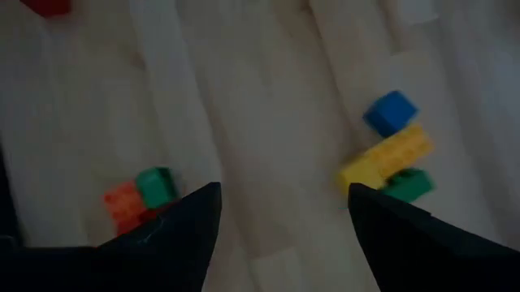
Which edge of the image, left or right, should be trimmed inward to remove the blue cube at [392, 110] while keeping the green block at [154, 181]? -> right
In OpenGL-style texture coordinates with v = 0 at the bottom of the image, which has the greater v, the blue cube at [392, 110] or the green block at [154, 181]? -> the blue cube
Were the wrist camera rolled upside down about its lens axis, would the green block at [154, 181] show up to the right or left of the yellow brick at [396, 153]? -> right
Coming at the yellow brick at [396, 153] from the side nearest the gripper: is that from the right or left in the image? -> left
